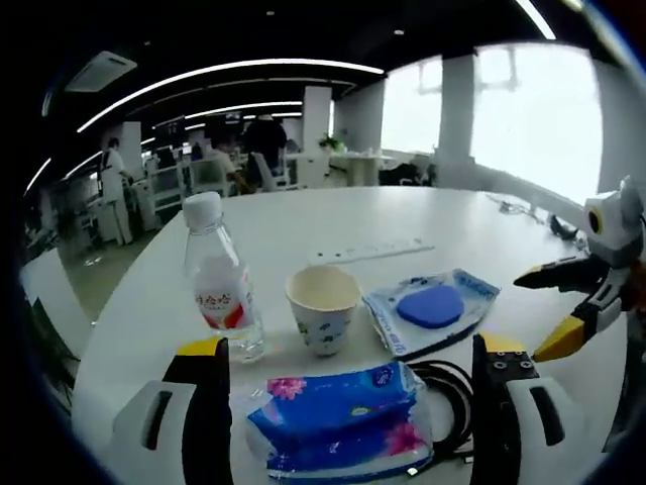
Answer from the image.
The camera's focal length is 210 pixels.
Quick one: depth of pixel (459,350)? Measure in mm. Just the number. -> 218
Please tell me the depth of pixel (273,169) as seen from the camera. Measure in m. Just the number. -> 2.232
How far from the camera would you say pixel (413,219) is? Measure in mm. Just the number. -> 614
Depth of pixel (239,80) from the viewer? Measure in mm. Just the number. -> 3229
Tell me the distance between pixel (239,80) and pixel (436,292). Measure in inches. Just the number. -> 212.2
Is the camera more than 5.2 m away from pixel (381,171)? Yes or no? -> No
